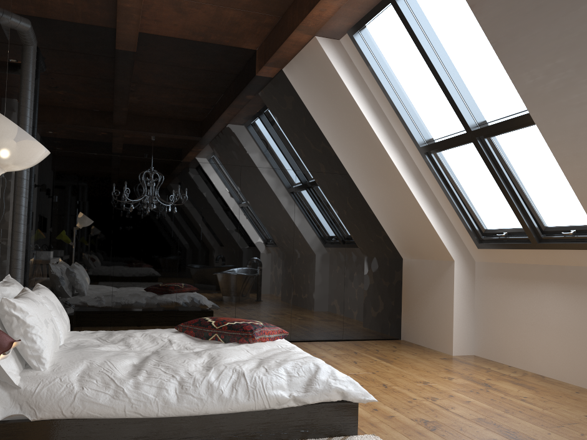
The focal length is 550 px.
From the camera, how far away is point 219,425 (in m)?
2.90

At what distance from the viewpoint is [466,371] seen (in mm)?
5051

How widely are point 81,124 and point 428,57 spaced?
356 cm

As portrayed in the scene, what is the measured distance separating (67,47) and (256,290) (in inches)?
129

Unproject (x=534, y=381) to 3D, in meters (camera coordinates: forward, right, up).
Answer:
(4.72, 2.07, -1.39)

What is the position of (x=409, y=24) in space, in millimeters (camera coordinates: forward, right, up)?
(4561, 955, 1609)

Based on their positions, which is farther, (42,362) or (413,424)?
(413,424)

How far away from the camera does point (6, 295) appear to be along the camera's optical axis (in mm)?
3500

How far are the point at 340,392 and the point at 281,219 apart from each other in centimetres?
354

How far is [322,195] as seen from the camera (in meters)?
6.60

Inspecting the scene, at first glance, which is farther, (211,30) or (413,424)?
(211,30)

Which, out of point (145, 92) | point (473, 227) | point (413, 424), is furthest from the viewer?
point (145, 92)

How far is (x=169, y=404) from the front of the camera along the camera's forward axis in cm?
281

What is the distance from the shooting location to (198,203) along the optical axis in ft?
20.1

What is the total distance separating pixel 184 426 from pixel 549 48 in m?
3.03

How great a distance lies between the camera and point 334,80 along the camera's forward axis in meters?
5.69

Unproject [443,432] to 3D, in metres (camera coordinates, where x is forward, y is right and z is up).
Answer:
(3.26, 0.89, -1.26)

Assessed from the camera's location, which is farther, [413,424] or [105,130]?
[105,130]

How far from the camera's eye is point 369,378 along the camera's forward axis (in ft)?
15.2

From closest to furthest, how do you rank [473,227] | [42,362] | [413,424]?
[42,362], [413,424], [473,227]

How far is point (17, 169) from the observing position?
2.31m

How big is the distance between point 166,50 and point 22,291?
3.59m

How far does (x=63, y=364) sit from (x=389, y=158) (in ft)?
12.6
